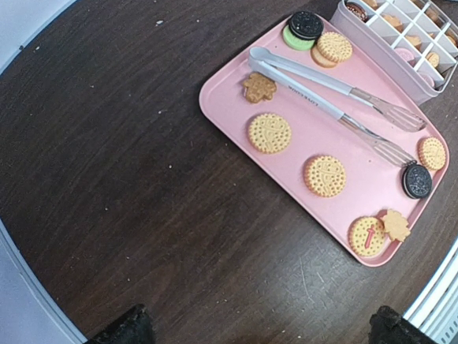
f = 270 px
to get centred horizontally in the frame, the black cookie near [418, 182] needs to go left.
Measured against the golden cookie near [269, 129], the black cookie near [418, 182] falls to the right in the image.
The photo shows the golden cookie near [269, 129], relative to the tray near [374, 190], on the left.
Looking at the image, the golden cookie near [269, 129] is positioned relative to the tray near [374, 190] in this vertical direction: up.
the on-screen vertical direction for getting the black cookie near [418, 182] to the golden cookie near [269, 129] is up
